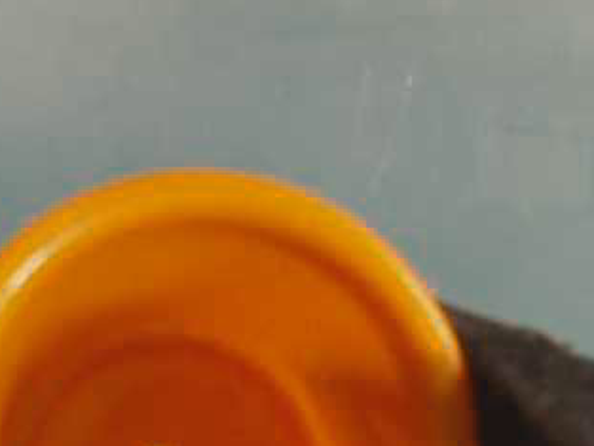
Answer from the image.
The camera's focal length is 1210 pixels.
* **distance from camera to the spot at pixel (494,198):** 0.288 meters.
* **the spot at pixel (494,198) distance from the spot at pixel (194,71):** 0.076 meters.
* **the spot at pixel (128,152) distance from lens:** 0.273 meters.
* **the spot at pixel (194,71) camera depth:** 0.283 meters.
